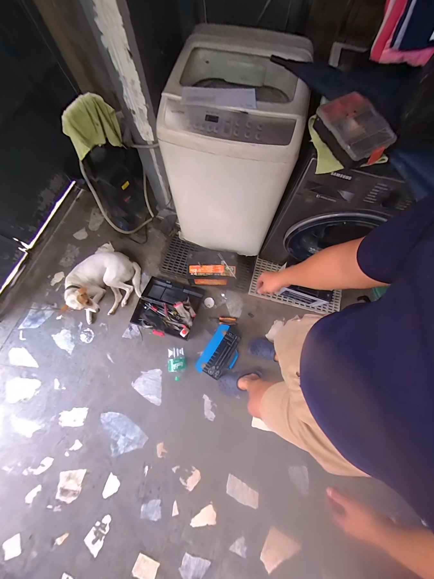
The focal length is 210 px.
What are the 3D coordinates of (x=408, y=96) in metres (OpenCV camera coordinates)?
(0.526, -0.530, 0.585)

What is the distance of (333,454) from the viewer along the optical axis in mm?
504

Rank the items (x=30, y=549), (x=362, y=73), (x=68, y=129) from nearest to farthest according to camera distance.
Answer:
(x=362, y=73) → (x=68, y=129) → (x=30, y=549)

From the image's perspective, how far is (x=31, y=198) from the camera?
1382mm

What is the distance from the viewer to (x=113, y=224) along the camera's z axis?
137.0 cm

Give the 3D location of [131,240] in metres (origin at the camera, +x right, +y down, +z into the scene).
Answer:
(-0.619, -0.354, 1.549)

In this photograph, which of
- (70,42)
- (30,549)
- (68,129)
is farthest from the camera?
(70,42)

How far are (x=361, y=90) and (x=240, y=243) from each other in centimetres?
82.7

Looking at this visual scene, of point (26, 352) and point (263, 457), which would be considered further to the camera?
point (26, 352)

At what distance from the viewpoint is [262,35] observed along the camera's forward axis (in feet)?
2.567

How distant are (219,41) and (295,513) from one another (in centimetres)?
218.4

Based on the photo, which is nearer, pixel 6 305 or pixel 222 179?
pixel 222 179

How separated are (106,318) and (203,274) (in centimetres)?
71.5

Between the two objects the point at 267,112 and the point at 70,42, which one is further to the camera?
the point at 70,42

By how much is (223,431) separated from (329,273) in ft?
3.872

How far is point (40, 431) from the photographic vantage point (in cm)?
121.2

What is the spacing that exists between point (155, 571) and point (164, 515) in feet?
0.762

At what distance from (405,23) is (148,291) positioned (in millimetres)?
1468

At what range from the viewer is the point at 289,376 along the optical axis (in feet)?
1.933

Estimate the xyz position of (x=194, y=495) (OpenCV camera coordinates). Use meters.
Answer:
(-0.120, 1.124, 1.161)

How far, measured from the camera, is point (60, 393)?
1266mm

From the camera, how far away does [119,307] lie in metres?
1.404

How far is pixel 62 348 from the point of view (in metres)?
1.340
